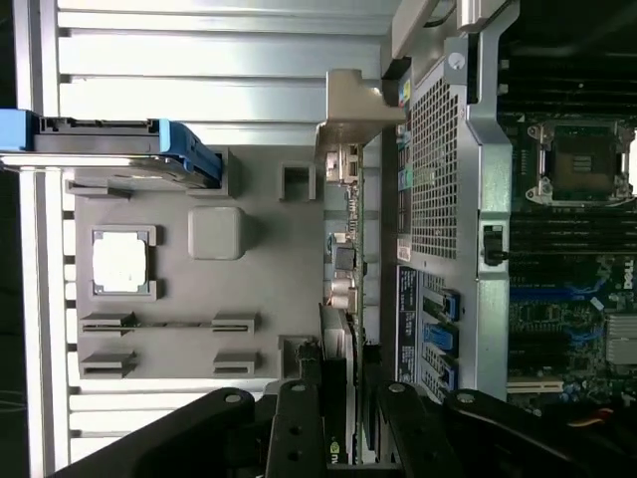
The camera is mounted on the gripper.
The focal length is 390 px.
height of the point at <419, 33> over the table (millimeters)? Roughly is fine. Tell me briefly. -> Its height is 87 millimeters.
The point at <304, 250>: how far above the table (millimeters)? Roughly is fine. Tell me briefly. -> Its height is 0 millimeters.
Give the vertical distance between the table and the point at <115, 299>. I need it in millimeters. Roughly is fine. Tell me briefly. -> It's 16 millimeters up.
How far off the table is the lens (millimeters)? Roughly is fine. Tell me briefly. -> The camera is at 356 millimeters.
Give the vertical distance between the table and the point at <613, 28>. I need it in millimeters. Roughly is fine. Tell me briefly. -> Its height is 57 millimeters.
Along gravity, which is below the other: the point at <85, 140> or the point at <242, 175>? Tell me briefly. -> It's the point at <242, 175>.
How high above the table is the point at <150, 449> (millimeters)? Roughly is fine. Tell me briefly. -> Its height is 279 millimeters.
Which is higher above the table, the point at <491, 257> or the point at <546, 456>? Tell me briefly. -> The point at <546, 456> is higher.
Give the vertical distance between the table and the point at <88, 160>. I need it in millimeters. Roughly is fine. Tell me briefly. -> Its height is 151 millimeters.
